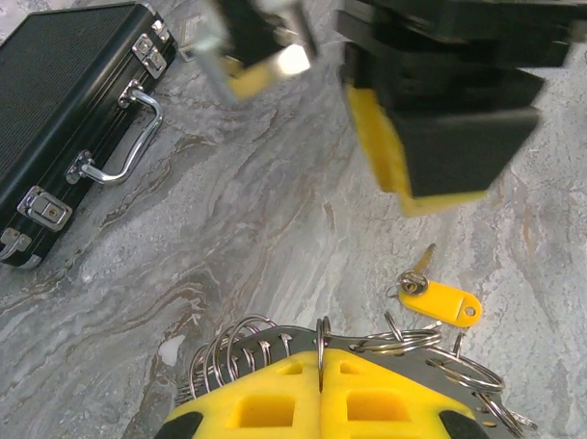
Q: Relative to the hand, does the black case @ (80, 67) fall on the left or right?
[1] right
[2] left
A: 2
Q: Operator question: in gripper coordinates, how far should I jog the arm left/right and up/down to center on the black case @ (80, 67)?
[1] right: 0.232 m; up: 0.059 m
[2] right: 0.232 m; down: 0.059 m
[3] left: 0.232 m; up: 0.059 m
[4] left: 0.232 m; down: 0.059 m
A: 3
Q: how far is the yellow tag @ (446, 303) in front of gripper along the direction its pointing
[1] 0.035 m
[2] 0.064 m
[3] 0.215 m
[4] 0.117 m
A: 4
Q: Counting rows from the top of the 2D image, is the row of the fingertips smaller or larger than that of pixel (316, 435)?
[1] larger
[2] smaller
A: 2
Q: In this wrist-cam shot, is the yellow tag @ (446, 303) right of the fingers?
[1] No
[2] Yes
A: 2
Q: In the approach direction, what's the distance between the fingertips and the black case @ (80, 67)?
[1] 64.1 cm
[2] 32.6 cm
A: 2
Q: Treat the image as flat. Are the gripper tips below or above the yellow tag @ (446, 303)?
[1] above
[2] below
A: 2
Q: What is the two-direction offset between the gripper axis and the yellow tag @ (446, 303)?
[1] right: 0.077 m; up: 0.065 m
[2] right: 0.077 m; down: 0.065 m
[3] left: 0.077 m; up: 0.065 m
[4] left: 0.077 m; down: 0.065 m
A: 2
